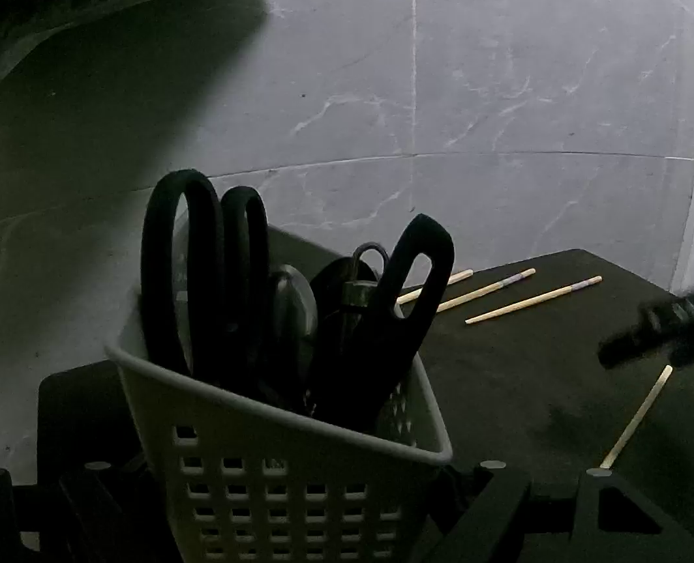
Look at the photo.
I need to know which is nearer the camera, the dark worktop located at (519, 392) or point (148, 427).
point (148, 427)
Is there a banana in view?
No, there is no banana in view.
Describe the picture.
In a dim room, a light basket with square holes holds dark-handled utensils on a dark surface, with several chopstick-like sticks lying nearby and a grey marbled wall behind.
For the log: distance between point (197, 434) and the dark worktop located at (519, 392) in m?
0.319m
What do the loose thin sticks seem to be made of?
Wood or bamboo.
